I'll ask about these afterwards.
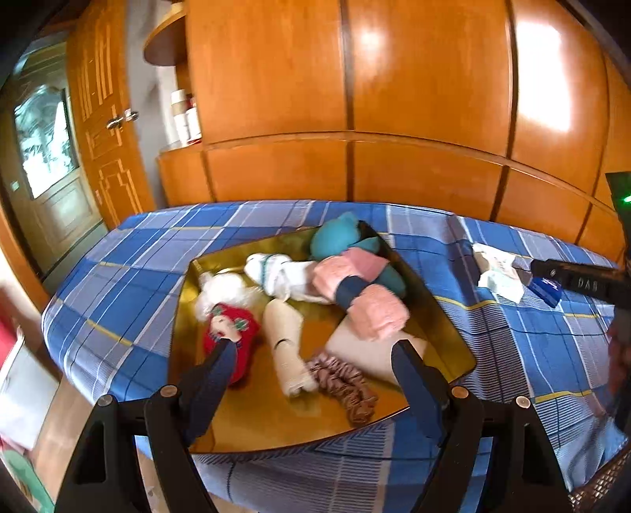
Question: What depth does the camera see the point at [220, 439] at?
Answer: Around 186mm.

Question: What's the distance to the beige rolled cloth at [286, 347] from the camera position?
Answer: Around 220mm.

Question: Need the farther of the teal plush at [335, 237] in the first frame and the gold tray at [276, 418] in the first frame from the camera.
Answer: The teal plush.

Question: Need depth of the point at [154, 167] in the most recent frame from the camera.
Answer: Around 940mm.

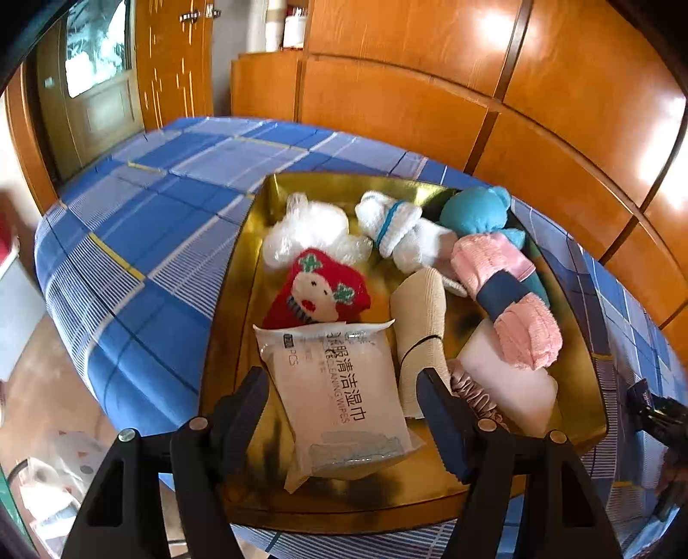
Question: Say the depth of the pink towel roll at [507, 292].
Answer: Around 175mm.

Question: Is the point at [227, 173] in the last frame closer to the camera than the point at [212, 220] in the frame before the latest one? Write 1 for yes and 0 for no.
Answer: 1

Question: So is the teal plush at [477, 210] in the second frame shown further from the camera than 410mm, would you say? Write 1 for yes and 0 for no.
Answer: 0

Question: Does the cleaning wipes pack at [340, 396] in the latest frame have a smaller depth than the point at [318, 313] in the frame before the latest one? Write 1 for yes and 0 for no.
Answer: 1

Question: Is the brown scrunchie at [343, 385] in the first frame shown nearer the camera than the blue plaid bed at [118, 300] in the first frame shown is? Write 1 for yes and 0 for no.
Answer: 1

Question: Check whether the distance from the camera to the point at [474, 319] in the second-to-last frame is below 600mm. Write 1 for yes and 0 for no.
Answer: 1

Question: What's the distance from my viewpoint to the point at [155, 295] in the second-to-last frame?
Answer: Around 350mm.

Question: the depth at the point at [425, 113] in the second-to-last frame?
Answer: Around 387mm.

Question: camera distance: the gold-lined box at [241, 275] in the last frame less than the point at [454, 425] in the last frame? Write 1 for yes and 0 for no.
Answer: 0

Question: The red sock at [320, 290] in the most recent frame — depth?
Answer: Around 171mm.

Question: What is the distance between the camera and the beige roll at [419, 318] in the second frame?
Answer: Around 161mm.

